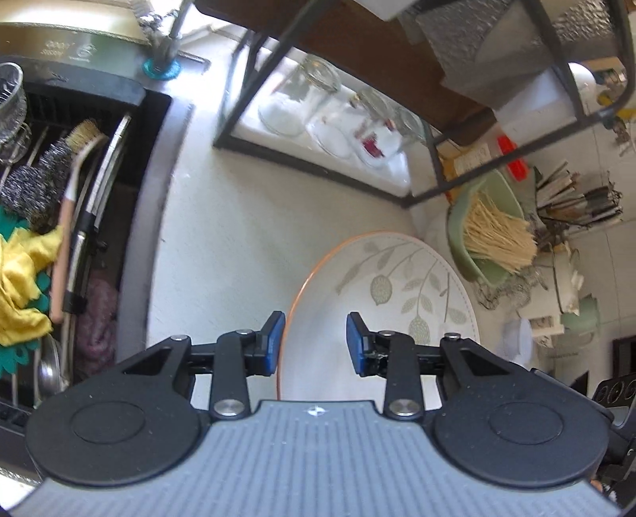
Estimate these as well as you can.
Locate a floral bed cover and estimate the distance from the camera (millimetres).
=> I can't answer that: there isn't a floral bed cover in the photo.
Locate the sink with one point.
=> column 72, row 199
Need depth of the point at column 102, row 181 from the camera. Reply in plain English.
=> Maybe 210mm.
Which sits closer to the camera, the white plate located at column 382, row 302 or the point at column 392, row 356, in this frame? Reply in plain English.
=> That would be the point at column 392, row 356.
